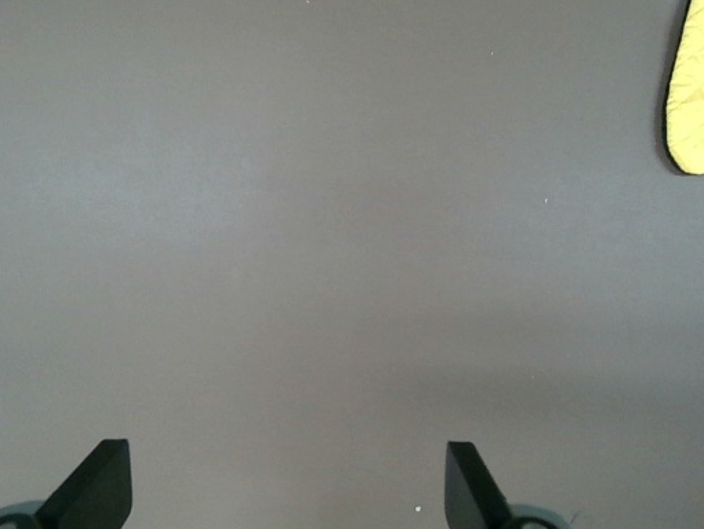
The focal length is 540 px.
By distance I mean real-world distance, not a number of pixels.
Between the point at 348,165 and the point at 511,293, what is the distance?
0.241 m

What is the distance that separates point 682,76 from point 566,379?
36.9 centimetres

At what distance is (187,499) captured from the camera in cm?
62.5

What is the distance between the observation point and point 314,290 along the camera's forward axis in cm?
62.2

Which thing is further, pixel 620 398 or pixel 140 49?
pixel 620 398

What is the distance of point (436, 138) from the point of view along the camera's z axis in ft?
2.046

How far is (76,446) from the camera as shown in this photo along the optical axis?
0.617 metres

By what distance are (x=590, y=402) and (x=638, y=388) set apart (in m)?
0.059

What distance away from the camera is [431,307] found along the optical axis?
2.065 ft

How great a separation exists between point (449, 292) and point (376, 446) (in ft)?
0.663

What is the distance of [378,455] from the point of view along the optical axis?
2.077 ft

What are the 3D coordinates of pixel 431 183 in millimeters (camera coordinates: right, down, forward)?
(91, -94, 625)

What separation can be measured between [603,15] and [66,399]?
0.770m

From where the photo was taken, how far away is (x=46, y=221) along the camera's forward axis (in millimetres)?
606

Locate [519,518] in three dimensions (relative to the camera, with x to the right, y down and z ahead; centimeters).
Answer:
(3.5, 5.3, 11.3)

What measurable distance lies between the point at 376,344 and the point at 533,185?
25.9 cm

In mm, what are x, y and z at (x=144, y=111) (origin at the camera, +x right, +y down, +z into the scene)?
(-241, -178, 607)

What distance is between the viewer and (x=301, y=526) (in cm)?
63.2

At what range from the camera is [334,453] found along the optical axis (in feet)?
2.069
